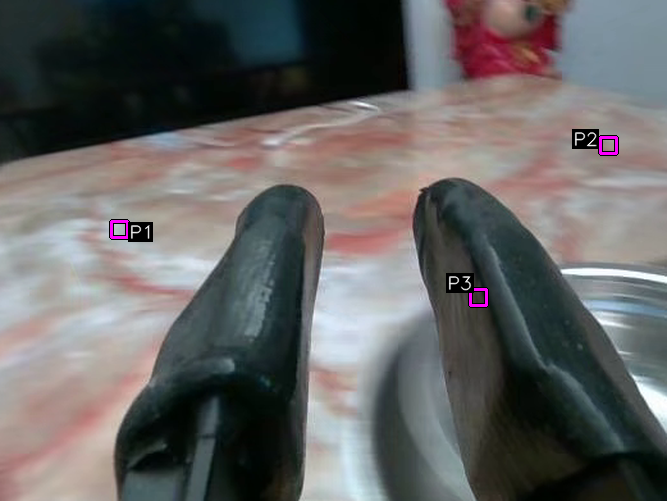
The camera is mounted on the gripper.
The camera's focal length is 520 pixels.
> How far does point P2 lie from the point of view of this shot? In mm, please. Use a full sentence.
The distance between the lens and point P2 is 631 mm.
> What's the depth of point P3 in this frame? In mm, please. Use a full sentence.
Point P3 lies at roughly 67 mm from the camera.
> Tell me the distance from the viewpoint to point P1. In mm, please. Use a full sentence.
The z-distance from the camera to point P1 is 551 mm.
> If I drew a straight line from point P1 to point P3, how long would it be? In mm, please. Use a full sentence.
As the crow flies, point P1 to point P3 is 542 mm.
